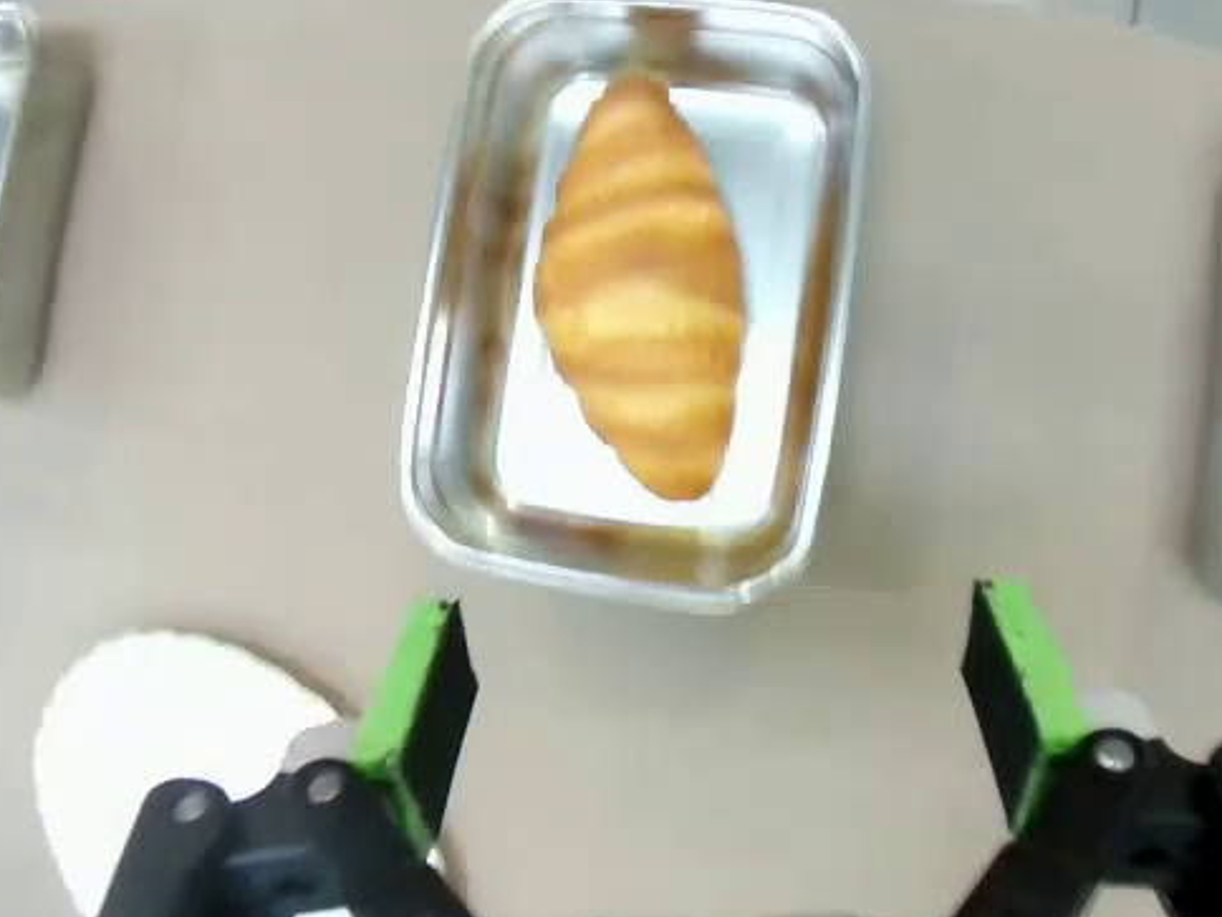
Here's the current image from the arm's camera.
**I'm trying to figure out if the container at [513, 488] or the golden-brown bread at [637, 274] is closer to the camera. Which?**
the golden-brown bread

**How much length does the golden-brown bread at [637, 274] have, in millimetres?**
approximately 135 mm

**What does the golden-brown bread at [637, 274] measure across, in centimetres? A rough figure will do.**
approximately 6 cm

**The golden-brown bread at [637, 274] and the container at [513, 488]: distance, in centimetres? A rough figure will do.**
approximately 10 cm

